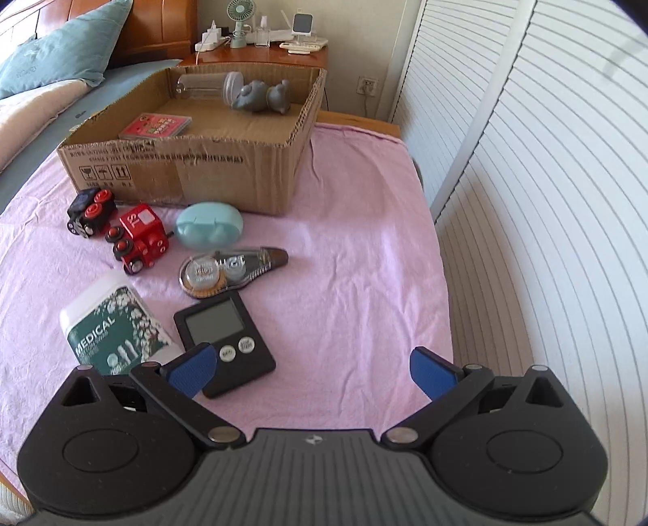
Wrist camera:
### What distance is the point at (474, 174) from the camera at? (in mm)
496 mm

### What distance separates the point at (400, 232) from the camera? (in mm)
271 mm

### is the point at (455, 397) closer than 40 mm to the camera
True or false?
False

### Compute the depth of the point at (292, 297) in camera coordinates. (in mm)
227 mm

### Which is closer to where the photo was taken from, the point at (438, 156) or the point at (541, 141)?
The point at (541, 141)

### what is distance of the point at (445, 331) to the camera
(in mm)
221 mm

